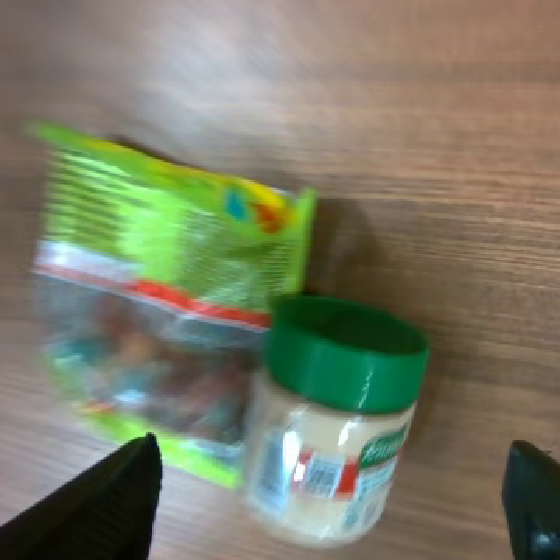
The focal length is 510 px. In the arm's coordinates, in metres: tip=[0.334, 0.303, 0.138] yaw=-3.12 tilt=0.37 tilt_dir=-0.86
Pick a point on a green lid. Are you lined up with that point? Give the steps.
Green lid: at (347, 352)
Going straight down, the gripper lands at: (397, 332)
Error right in the image ≈ -0.014 m
Error up in the image ≈ -0.003 m
Image right, in the arm's axes = (cos(yaw), sin(yaw)) = (cos(-3.12), sin(-3.12)) = (-1.000, -0.022)
Image up, in the arm's axes = (-sin(yaw), cos(yaw)) = (0.022, -1.000)
Move = error right · image right + error up · image up = -0.014 · (-1.000, -0.022) + (-0.003) · (0.022, -1.000) = (0.014, 0.003) m
Goal = tip + move = (0.334, 0.303) + (0.014, 0.003) = (0.348, 0.306) m
Length of the move = √(0.014² + 0.003²) = 0.014 m
Lined up (within 0.02 m)? 0.014 < 0.02, so yes
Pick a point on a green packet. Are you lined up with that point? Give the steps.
Green packet: at (171, 254)
Going straight down, the gripper lands at: (397, 332)
Error right in the image ≈ -0.108 m
Error up in the image ≈ 0.025 m
Image right, in the arm's axes = (cos(yaw), sin(yaw)) = (cos(-3.12), sin(-3.12)) = (-1.000, -0.022)
Image up, in the arm's axes = (-sin(yaw), cos(yaw)) = (0.022, -1.000)
Move = error right · image right + error up · image up = -0.108 · (-1.000, -0.022) + 0.025 · (0.022, -1.000) = (0.109, -0.023) m
Goal = tip + move = (0.334, 0.303) + (0.109, -0.023) = (0.443, 0.280) m
Length of the move = √(0.109² + (-0.023)²) = 0.111 m
Lined up (within 0.02 m)? 0.111 ≥ 0.02, so no
